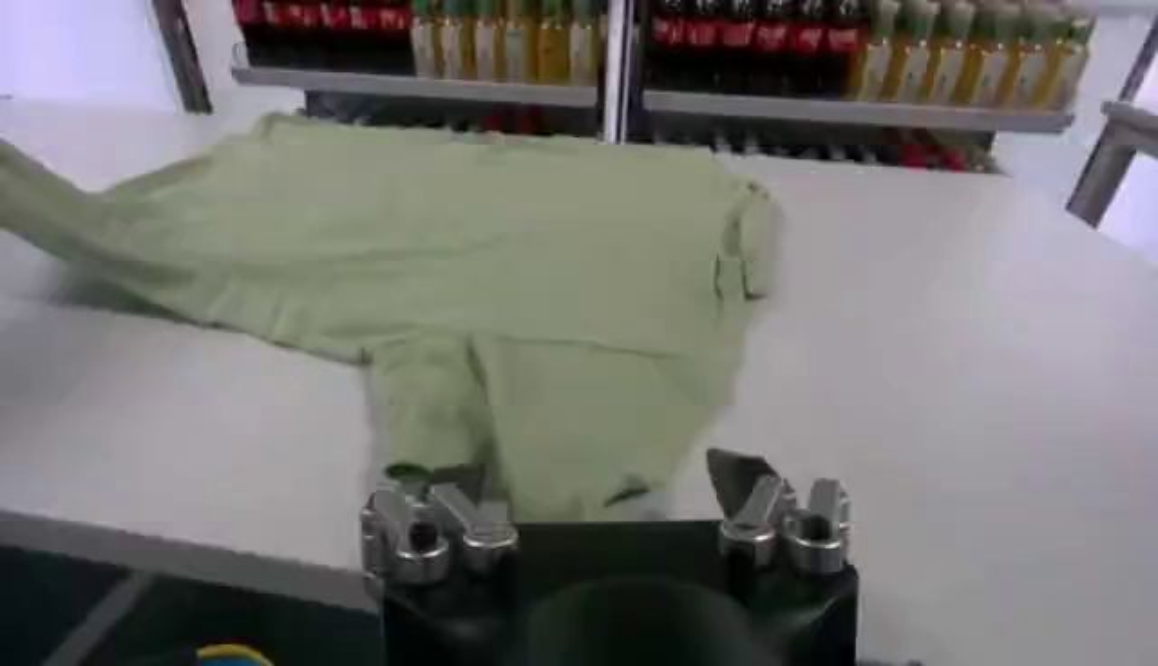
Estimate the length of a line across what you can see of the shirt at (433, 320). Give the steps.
Actual span: about 40.4 cm
Edges: (96, 294), (743, 345)
Span in pixels = sqrt((743 - 96)^2 + (345 - 294)^2) = 649 px
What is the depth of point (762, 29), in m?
1.244
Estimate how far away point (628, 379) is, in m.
0.314
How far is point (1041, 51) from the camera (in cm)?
118.8
